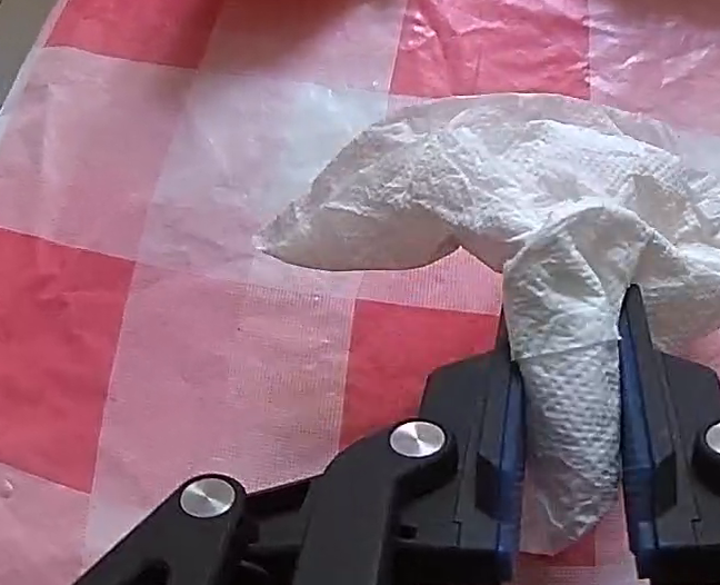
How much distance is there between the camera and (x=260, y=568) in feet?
0.256

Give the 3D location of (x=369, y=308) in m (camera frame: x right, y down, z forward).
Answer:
(0.002, 0.004, 0.154)

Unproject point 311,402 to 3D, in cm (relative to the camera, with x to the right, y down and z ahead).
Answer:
(-1.1, 2.4, 14.8)

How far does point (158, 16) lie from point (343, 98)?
0.065 meters

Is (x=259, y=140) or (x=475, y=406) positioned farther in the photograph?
(x=259, y=140)

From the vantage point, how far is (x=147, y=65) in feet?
0.590

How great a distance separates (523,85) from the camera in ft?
0.565

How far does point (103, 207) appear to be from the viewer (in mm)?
166

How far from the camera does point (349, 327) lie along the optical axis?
153 millimetres

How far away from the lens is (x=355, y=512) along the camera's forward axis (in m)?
0.075

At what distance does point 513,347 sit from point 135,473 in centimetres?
9.3

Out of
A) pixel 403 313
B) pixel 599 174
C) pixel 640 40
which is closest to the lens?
pixel 599 174

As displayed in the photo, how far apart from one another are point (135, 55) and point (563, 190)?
0.129 metres

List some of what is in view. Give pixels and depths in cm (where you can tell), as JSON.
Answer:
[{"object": "red-and-white checked tablecloth", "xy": [300, 368], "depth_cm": 15.1}, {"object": "crumpled white paper towel", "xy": [533, 210]}]

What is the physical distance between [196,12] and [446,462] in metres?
0.154

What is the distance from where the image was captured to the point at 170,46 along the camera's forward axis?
182 mm

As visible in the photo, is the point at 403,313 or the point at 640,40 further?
the point at 640,40

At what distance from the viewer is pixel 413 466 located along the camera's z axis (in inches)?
3.21
